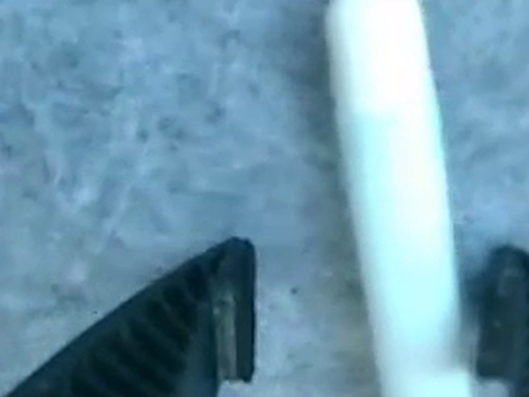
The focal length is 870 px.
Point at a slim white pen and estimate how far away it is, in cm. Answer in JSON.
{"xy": [378, 39], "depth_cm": 9.8}
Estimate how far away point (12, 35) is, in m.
0.106
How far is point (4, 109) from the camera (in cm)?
10.9
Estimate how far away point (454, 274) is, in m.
0.111
